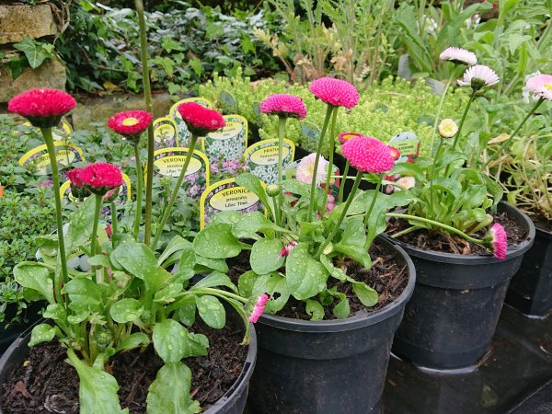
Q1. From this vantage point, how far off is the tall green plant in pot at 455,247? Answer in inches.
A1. 27.6 in

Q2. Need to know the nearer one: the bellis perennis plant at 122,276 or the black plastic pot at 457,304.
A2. The bellis perennis plant

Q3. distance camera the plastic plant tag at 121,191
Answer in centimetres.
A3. 68.0 cm

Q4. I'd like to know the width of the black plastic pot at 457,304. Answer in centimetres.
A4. 11.4 cm

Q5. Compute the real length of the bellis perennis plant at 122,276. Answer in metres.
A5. 0.227 m

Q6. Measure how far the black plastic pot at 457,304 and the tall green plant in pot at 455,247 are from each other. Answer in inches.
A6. 2.0 in

